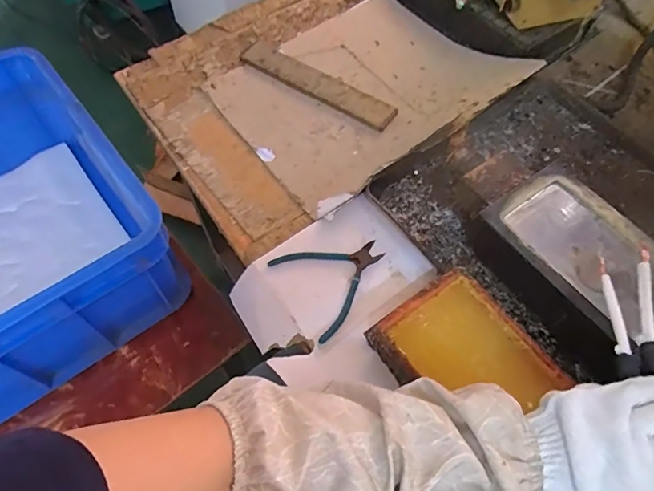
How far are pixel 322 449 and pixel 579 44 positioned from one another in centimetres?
88.6

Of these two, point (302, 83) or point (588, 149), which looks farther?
point (302, 83)

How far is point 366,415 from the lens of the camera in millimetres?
341

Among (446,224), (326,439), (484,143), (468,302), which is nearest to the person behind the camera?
(326,439)

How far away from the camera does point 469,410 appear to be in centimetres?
33.6

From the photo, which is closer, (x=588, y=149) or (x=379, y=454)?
(x=379, y=454)

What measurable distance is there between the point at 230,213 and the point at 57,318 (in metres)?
0.26

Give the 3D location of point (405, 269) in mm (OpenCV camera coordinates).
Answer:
(103, 31, 606)

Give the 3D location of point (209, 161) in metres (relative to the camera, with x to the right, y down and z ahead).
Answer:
(-0.183, -0.130, 0.720)

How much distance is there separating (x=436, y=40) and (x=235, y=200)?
1.621 ft

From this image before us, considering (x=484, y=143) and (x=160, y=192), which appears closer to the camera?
(x=484, y=143)

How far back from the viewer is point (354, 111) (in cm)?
76.8

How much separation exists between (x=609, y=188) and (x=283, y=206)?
48.3cm

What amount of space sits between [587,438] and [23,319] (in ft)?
1.78

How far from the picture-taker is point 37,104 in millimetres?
739

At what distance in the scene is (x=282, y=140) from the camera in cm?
74.6

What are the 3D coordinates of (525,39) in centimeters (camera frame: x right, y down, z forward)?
(34.2, -35.5, 79.9)

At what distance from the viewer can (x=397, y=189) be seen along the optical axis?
26.31 inches

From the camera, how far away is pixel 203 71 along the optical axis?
2.691 feet

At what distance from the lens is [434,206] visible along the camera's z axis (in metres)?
0.66

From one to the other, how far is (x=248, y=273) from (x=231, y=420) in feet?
1.03

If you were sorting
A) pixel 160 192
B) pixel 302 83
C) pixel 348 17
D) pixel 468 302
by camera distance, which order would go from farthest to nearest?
pixel 160 192 > pixel 348 17 > pixel 302 83 > pixel 468 302

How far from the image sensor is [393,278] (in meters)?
0.60
